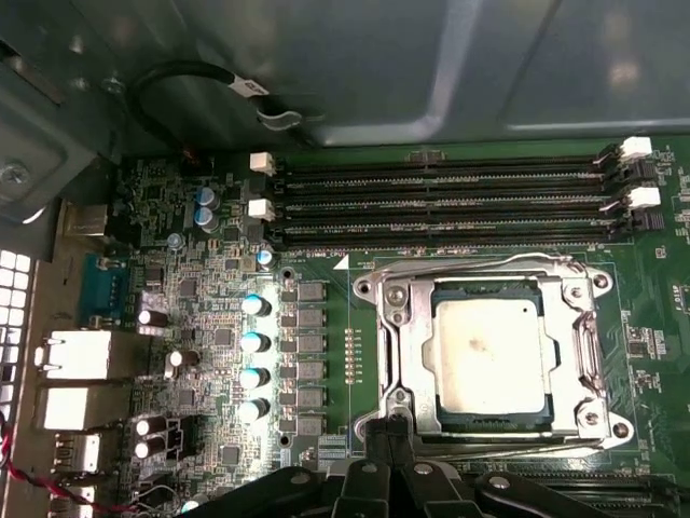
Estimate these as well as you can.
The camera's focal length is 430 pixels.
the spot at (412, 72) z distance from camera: 14.9 cm.
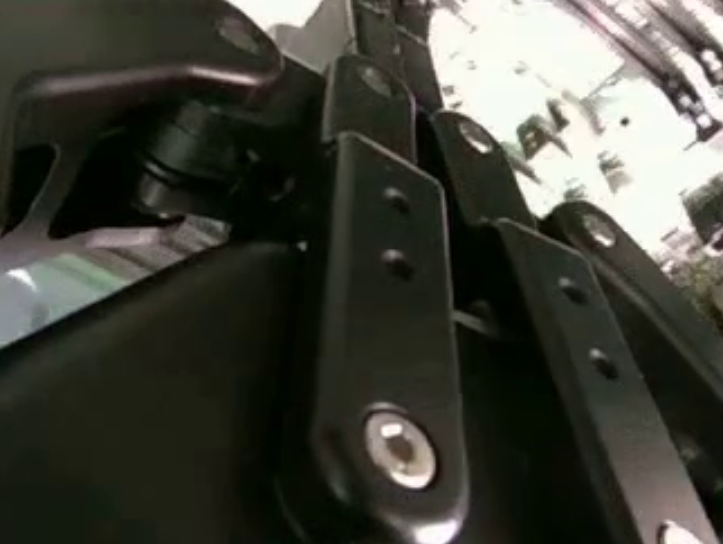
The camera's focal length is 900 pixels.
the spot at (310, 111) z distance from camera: 12.1 cm.
